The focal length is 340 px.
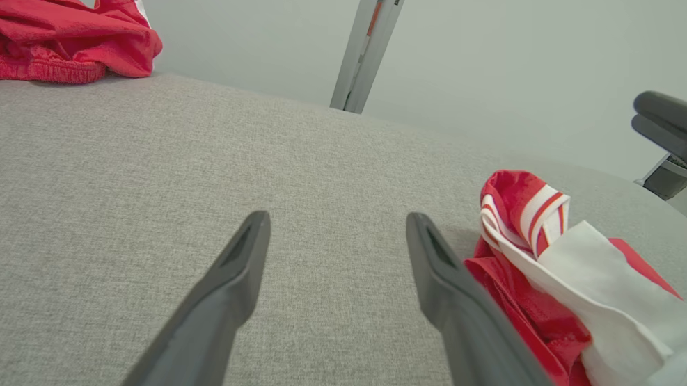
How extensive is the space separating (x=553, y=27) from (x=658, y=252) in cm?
52.7

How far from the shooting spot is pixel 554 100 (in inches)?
32.18

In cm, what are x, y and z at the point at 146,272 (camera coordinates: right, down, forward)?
(-10.7, 4.4, 17.7)

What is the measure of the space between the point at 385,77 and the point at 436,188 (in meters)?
0.451

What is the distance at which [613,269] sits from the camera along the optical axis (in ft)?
0.685

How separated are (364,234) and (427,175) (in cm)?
12.7

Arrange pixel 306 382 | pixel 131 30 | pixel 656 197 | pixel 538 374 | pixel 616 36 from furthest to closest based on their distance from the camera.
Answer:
pixel 616 36 > pixel 656 197 > pixel 131 30 > pixel 306 382 > pixel 538 374

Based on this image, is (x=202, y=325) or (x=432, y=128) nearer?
(x=202, y=325)

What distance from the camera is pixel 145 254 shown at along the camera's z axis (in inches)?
7.25

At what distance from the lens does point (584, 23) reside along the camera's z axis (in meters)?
0.711

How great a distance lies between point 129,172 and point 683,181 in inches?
59.96

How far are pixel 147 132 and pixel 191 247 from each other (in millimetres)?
128

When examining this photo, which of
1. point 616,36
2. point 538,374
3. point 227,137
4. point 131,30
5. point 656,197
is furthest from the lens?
point 616,36

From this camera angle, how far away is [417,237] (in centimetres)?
9.5

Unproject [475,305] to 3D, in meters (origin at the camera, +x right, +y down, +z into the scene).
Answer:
(0.029, 0.024, 0.073)

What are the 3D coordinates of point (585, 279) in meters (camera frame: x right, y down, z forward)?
(0.150, 0.054, 0.211)

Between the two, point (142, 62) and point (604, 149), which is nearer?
point (142, 62)

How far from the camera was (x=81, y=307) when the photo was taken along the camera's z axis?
153mm

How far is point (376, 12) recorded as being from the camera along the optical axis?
64.1 centimetres

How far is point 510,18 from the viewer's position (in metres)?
0.680

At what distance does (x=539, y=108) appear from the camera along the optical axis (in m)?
0.825

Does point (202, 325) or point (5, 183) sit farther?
point (5, 183)

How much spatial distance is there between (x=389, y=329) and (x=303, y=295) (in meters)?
0.054
